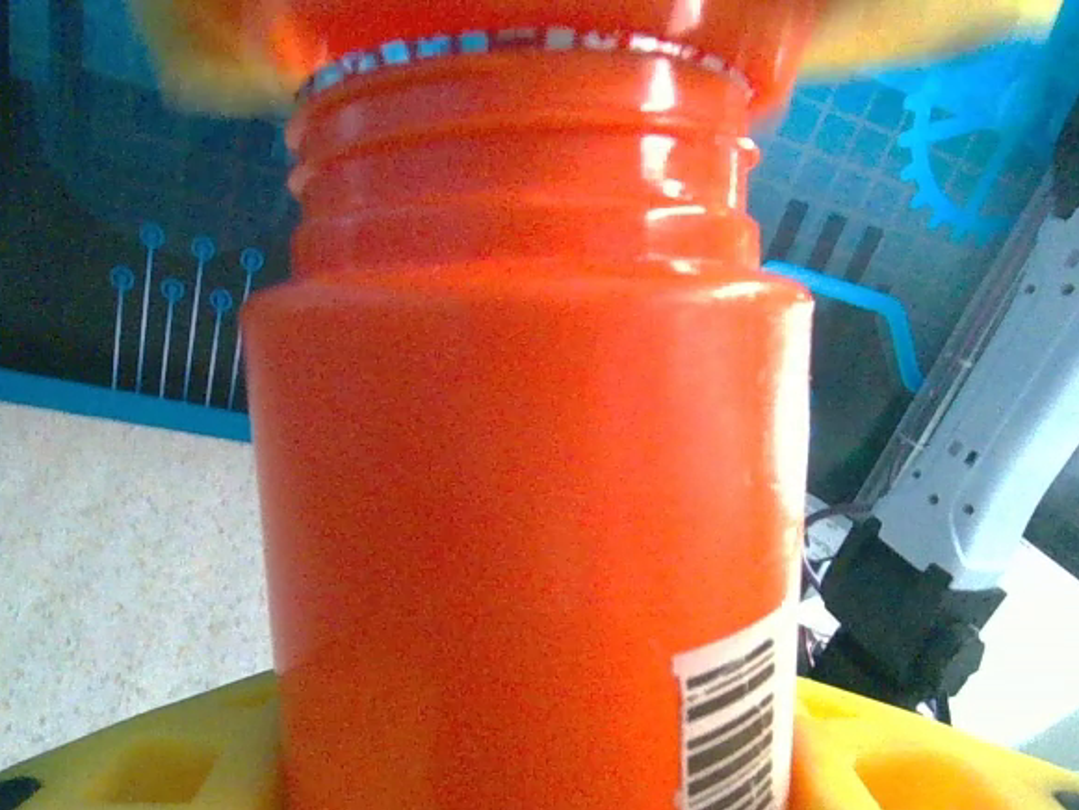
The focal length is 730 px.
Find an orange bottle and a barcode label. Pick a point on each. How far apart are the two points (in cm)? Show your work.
Orange bottle: pixel (532, 357), depth ≈ 5.0 cm
Barcode label: pixel (738, 682), depth ≈ 5.8 cm
Gap in the image plane ≈ 3.0 cm
Depth gap = 5.8 - 5.0 = 0.8 cm
Distance = √(gap in the image plane² + depth gap²) = √(3.0² + 0.8²) = 3.1 cm
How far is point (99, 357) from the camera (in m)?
0.587
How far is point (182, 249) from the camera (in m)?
0.559
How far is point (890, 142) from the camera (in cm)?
62.7
